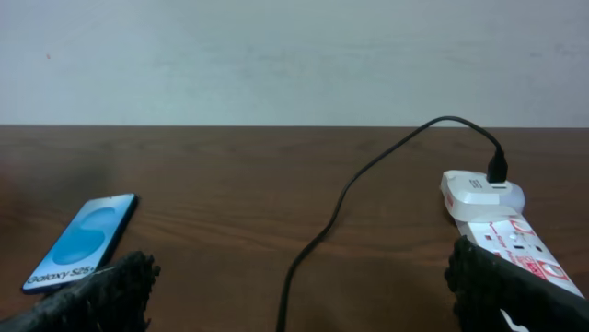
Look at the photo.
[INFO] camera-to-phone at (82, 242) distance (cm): 35.1
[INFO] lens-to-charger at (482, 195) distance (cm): 30.4
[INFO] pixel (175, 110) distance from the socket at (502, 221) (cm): 62.4
